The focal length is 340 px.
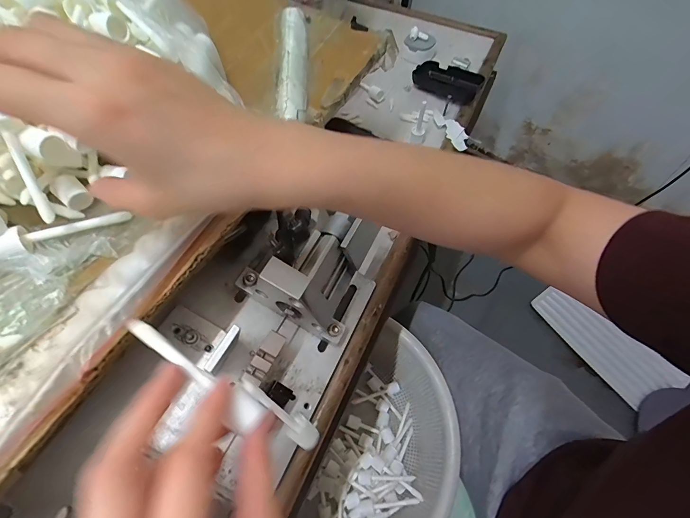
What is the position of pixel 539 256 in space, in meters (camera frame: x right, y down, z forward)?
(0.140, -0.002, 0.244)

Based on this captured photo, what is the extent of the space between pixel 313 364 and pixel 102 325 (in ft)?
0.57

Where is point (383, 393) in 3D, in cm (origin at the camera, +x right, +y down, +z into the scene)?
(6.5, 23.0, 57.8)

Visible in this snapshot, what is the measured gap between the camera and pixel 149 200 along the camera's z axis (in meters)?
0.17

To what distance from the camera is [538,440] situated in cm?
39.0

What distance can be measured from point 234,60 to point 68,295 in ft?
0.89

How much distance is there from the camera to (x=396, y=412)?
1.864 ft

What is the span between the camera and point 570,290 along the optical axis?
0.24m

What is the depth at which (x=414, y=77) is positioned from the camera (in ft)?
1.86

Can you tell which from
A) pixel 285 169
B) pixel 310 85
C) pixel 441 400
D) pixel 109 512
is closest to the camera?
pixel 109 512

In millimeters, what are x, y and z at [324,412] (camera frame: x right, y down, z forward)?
(-18, 139, 307)

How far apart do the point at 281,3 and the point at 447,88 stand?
0.999 ft

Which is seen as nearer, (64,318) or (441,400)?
(64,318)

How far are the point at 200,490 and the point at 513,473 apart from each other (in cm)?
38.8

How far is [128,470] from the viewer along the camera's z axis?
0.414 ft

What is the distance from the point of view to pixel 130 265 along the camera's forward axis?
0.22 metres

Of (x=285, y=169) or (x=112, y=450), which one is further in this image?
(x=285, y=169)

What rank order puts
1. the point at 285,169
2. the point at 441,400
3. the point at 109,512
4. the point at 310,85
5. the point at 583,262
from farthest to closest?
the point at 441,400 > the point at 310,85 > the point at 583,262 > the point at 285,169 > the point at 109,512

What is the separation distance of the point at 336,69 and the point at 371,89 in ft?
0.74

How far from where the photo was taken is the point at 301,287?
266 mm

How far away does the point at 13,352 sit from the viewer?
0.625 ft

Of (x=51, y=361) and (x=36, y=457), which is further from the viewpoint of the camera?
(x=36, y=457)

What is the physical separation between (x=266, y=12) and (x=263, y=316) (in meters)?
0.33
